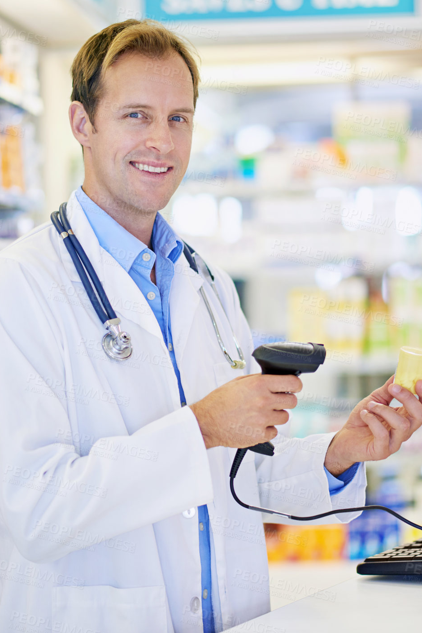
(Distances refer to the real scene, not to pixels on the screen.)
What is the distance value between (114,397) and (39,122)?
2129 mm

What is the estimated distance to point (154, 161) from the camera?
4.94 feet

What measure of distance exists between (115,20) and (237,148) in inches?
34.9

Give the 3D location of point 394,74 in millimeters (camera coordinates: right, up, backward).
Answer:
(969, 1277, -3600)

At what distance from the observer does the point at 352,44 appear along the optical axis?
3.18 m

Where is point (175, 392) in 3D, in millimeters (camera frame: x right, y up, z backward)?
(-71, -153, -1391)

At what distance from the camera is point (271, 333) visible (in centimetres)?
370

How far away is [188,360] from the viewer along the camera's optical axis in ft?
4.88

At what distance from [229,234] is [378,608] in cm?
265

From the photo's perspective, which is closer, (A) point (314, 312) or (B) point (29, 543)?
(B) point (29, 543)

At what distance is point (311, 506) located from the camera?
60.3 inches

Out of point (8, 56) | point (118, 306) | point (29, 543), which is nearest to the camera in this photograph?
point (29, 543)

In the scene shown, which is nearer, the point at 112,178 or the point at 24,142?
the point at 112,178

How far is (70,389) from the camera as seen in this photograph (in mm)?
1284

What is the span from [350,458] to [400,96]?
3.32m

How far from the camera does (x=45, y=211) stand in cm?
315

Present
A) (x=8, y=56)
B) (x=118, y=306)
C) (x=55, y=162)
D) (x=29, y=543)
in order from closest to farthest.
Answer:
(x=29, y=543), (x=118, y=306), (x=8, y=56), (x=55, y=162)

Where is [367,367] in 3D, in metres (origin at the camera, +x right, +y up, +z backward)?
(0.79, -0.25, -3.47)

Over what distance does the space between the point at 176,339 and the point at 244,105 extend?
2910 mm

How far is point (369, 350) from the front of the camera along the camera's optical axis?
137 inches

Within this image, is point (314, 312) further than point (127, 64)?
Yes

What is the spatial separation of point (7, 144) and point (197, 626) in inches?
77.8

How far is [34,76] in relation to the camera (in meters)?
2.97
